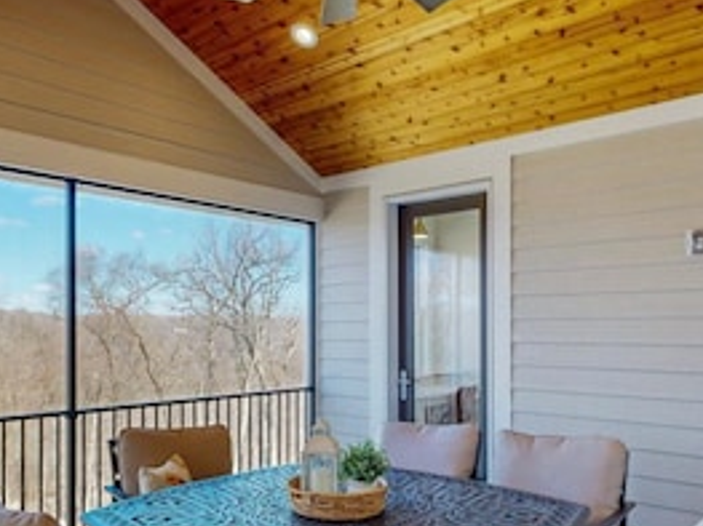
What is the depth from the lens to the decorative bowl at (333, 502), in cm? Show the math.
Edges: (288, 499), (387, 503)
True span parallel to the image plane ~ 34.7 cm
Span in the image = sqrt((387 - 288)**2 + (503 - 499)**2) = 99 px
Focal length ~ 690 px
Distance = focal length * true span / span in the image = 690 * 34.7 / 99 = 241.8 cm
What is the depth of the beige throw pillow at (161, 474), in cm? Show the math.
Edges: (138, 485), (190, 472)
True span parallel to the image plane ~ 24.5 cm
Span in the image = sqrt((190 - 138)**2 + (485 - 472)**2) = 54 px
Distance = focal length * true span / span in the image = 690 * 24.5 / 54 = 313.1 cm
